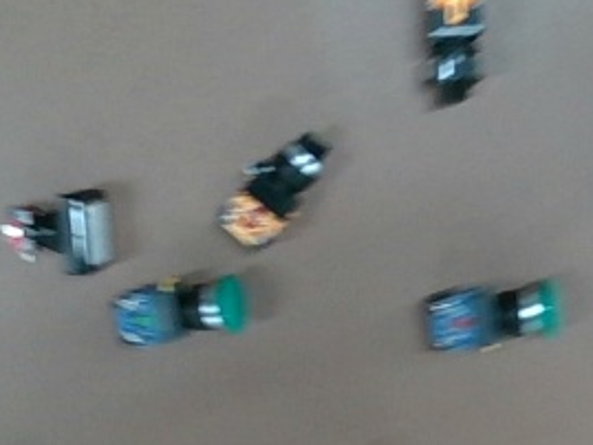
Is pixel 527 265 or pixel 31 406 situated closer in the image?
pixel 527 265

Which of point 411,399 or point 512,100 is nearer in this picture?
point 512,100

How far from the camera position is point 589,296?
0.543m

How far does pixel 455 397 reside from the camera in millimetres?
562

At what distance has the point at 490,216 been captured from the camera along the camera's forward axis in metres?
0.541

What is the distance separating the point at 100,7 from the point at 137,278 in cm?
16.8

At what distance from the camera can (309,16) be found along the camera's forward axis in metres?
0.534

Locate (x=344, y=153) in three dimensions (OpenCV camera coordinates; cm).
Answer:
(3.1, -4.2, 54.4)

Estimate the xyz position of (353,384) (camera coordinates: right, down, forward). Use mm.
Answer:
(39, 110, 568)

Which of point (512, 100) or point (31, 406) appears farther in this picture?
point (31, 406)

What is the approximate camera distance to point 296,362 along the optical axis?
57.0cm

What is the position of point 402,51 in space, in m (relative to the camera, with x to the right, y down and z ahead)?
(0.065, -0.101, 0.531)

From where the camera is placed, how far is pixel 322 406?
57.3cm

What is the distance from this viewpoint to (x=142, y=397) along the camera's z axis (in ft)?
1.921

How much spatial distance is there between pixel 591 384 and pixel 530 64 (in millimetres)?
211

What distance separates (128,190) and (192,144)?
0.052 m

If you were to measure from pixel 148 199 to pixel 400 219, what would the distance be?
16.1cm

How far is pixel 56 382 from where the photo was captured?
590 mm

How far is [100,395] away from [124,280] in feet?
0.277

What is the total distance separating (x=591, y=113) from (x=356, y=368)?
0.221 metres

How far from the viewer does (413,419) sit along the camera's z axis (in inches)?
22.38
